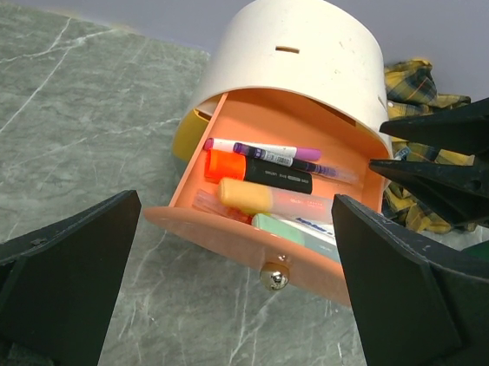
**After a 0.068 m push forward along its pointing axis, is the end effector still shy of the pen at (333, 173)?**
Yes

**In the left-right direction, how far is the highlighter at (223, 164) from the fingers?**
From here, 0.016 m left.

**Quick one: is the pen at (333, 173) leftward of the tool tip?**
No

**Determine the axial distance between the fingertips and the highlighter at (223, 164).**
0.099 m from the fingertips.

